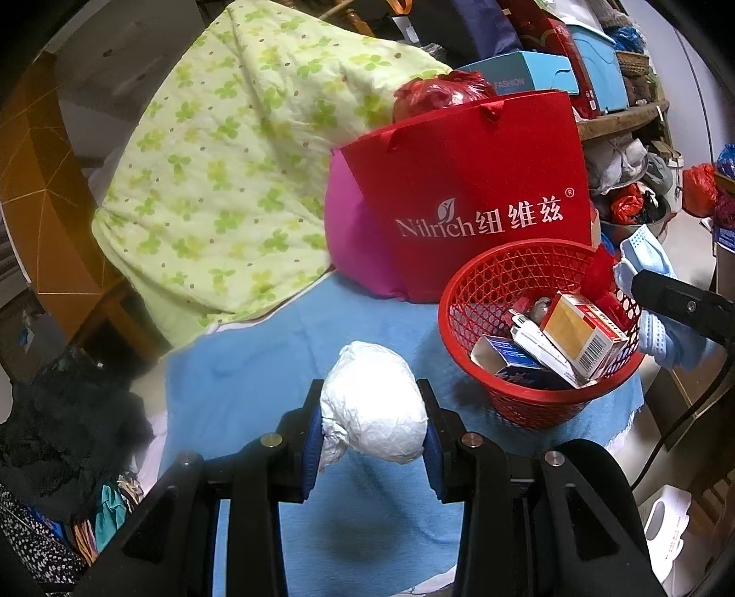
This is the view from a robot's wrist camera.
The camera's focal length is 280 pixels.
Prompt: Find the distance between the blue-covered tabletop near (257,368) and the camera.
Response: 65.2 centimeters

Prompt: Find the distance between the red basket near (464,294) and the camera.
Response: 33.7 centimeters

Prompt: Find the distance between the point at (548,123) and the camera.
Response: 21.6 centimeters

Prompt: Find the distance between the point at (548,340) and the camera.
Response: 24.0 centimeters

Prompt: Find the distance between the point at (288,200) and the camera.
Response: 100.5 centimeters

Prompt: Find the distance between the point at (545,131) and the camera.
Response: 22.4 centimeters

